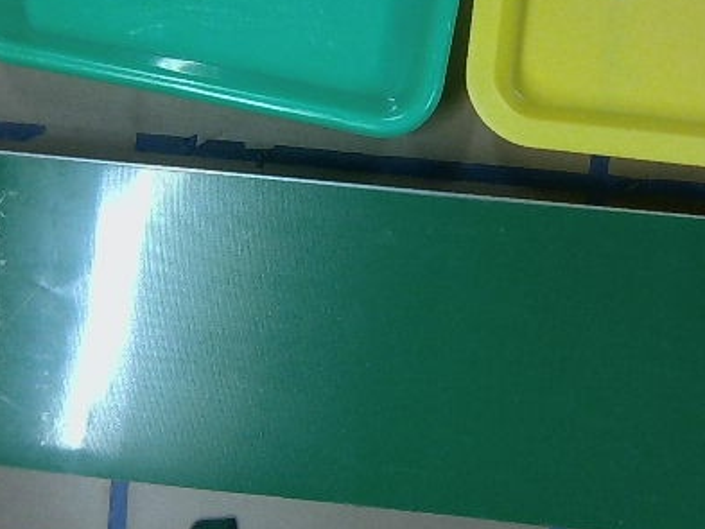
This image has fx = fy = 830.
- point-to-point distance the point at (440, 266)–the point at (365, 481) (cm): 10.6
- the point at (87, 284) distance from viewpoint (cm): 39.9
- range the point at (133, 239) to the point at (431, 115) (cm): 16.2
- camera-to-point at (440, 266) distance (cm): 37.7
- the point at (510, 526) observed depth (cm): 45.5
